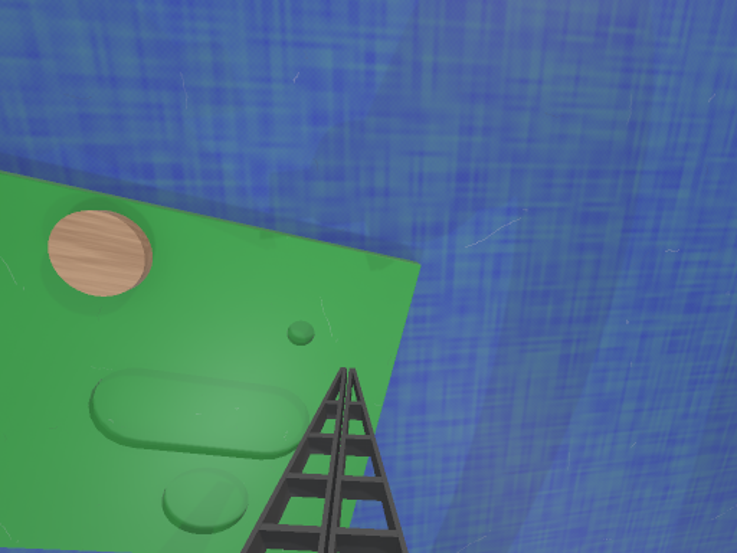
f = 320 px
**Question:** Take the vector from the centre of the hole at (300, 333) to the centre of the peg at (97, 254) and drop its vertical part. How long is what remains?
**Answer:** Approx. 104 mm

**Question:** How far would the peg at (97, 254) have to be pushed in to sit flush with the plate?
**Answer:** Approx. 7 mm

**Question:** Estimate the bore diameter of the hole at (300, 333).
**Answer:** Approx. 15 mm

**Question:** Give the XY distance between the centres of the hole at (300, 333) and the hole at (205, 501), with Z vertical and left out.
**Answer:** Approx. 125 mm

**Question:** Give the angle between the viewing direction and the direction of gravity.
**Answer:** Approx. 15°

